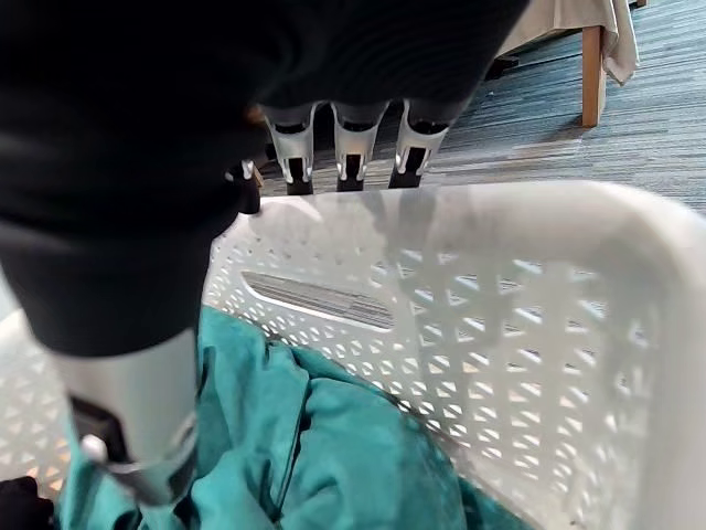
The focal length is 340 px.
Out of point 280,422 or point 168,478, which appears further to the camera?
point 280,422

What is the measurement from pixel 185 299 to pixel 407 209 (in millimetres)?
88

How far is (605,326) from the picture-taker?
0.109 m

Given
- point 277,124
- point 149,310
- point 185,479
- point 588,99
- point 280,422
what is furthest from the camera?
point 588,99

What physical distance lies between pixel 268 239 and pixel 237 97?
0.487 ft

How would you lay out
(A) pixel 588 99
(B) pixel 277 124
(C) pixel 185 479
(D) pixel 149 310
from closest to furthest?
(D) pixel 149 310 < (C) pixel 185 479 < (B) pixel 277 124 < (A) pixel 588 99

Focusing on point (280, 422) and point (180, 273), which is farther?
point (280, 422)

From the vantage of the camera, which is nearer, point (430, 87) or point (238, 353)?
point (430, 87)

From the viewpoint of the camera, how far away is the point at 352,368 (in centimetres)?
23.3

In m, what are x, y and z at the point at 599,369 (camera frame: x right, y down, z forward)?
(0.087, 0.029, 0.119)

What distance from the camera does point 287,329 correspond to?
258 millimetres

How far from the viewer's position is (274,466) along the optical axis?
0.631 feet

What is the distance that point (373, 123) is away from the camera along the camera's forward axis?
0.135 metres

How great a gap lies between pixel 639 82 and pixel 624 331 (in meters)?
1.363

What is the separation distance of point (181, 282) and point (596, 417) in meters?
0.149

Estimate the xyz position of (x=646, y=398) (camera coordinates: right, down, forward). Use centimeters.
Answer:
(9.0, 3.4, 10.3)

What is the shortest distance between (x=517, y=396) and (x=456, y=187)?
9.8 centimetres

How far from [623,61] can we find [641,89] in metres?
0.179

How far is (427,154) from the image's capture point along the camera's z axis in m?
0.136

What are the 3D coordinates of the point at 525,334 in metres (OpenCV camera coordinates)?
(0.067, 0.018, 0.130)

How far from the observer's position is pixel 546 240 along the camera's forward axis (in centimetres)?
10.3

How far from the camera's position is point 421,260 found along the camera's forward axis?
140 mm

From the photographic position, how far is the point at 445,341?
160 millimetres
